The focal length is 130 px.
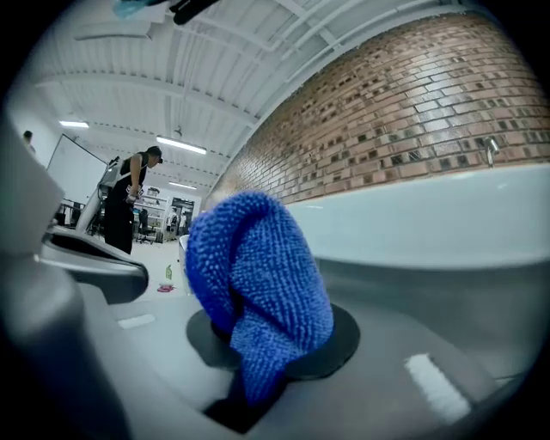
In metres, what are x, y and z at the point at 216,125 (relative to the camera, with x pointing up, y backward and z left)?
(1.885, -2.185, 1.225)

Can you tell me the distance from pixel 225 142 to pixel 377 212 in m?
3.39

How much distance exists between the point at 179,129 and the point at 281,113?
249.7cm

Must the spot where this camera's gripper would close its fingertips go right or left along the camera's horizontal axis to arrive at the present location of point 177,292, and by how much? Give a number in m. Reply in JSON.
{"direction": "left", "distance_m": 1.174}

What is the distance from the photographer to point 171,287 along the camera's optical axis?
1225mm

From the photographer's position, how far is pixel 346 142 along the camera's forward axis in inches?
23.91

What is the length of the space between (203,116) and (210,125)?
26.8 cm

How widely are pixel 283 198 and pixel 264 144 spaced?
0.94m

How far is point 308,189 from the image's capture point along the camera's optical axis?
31.18 inches

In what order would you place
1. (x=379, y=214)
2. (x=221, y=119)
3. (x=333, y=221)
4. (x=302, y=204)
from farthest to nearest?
1. (x=221, y=119)
2. (x=302, y=204)
3. (x=333, y=221)
4. (x=379, y=214)

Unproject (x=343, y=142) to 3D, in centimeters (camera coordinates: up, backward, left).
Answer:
(42.3, -62.6, -37.5)

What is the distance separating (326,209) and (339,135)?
810 mm

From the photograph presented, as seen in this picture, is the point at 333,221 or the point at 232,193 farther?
the point at 232,193

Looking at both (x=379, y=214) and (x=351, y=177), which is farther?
(x=351, y=177)

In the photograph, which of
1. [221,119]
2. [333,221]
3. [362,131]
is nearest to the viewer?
[333,221]

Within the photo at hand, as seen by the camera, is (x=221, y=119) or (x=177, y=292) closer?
(x=177, y=292)

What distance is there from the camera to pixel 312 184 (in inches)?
30.38

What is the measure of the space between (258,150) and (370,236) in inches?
71.64

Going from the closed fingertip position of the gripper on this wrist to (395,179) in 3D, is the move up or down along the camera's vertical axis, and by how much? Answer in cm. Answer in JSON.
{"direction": "up", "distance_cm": 20.6}

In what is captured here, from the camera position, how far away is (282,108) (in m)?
1.33

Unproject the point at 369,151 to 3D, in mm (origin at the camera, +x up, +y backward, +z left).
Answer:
(312, -501, -443)

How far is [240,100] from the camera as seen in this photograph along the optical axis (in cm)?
170.6

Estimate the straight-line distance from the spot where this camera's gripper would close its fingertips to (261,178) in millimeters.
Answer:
1348

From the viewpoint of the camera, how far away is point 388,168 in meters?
0.43

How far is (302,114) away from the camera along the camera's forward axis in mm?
967

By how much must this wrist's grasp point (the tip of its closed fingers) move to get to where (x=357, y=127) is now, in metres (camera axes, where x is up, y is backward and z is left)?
(0.543, -0.452, -0.445)

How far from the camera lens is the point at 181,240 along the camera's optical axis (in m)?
1.51
